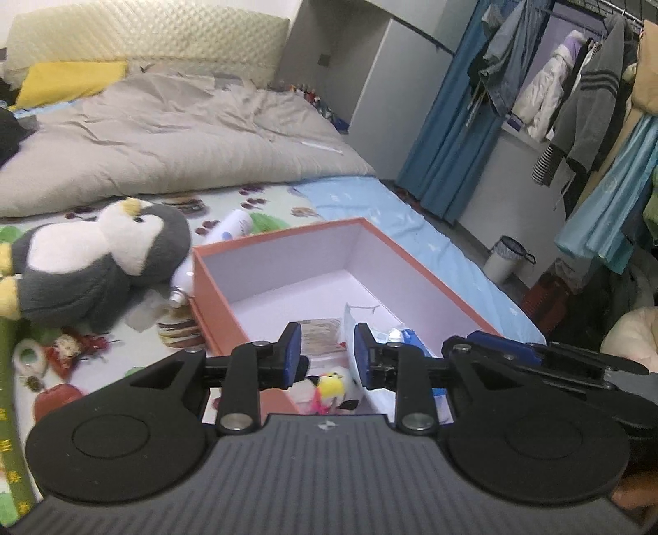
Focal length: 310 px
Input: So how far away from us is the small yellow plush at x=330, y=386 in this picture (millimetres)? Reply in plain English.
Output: The z-distance from the camera to the small yellow plush at x=330, y=386 is 304 millimetres.
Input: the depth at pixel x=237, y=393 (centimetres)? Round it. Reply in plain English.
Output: Pixel x=237, y=393 has a depth from the camera of 7 centimetres.
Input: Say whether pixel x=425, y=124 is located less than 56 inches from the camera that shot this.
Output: no
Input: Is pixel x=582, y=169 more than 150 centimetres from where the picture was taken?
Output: no
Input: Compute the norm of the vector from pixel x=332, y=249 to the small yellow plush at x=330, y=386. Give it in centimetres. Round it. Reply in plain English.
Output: Measured in 3D, the distance from pixel x=332, y=249 to the small yellow plush at x=330, y=386 is 28 centimetres.
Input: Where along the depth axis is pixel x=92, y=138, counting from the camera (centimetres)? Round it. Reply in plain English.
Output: In this image, the depth of pixel x=92, y=138 is roughly 59 centimetres.
